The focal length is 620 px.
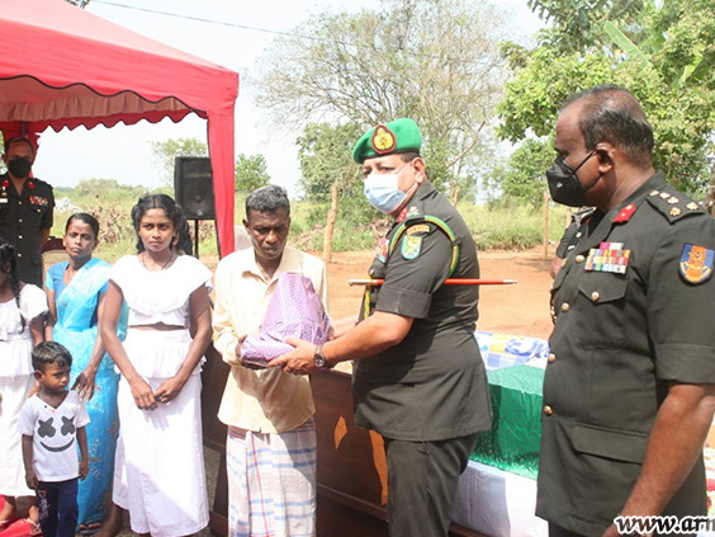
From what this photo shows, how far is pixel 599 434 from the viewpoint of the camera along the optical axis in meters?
1.58

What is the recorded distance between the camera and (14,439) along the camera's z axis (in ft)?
11.4

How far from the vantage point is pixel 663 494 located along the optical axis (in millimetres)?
1416

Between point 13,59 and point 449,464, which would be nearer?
point 449,464

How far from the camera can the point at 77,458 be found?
3091 mm

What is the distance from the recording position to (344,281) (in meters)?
13.8

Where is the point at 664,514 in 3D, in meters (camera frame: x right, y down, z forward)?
(0.72, 0.58, 1.50)

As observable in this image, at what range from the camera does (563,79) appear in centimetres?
1165

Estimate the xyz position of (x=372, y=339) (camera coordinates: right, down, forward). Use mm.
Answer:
(47, 233, 2054)

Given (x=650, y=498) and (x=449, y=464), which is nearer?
(x=650, y=498)

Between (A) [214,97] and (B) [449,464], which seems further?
(A) [214,97]

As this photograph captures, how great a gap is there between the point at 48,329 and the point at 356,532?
2.24 m

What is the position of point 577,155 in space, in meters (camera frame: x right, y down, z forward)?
(0.57, -0.29, 1.64)

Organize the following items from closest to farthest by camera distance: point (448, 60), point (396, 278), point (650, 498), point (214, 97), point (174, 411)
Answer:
point (650, 498) < point (396, 278) < point (174, 411) < point (214, 97) < point (448, 60)

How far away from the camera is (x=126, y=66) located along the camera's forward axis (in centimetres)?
439

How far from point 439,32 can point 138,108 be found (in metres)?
19.8

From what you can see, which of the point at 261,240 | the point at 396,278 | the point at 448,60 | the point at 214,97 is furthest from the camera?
the point at 448,60

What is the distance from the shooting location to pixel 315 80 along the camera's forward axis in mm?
23731

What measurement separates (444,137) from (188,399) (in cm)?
2291

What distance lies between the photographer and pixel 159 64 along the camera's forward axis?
14.9 feet

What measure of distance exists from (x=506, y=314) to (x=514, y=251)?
10798 mm

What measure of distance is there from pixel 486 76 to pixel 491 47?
111 cm

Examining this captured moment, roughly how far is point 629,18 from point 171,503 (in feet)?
75.6
